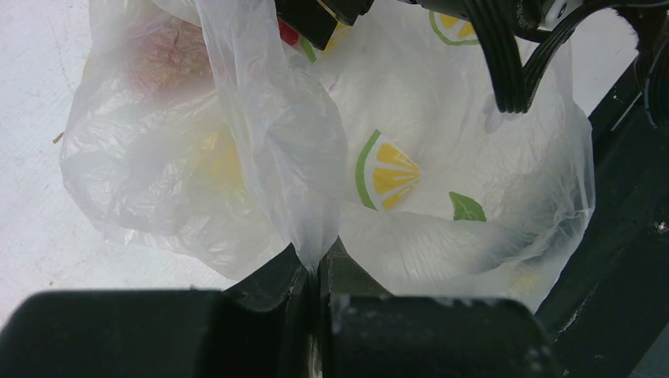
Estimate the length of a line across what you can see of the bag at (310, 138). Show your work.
True span ≈ 44.3 cm
Edges: (72, 113), (592, 169)
Span in pixels = √((592 − 72)² + (169 − 113)²) = 523 px
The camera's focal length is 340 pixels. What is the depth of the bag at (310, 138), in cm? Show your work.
Depth = focal length × true span ÷ span in pixels = 340 × 44.3 ÷ 523 = 28.8 cm
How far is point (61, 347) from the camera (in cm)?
3.0
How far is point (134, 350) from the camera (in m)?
0.03
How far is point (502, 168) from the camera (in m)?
0.29
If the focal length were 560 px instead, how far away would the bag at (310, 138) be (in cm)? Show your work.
Depth = focal length × true span ÷ span in pixels = 560 × 44.3 ÷ 523 = 47.4 cm
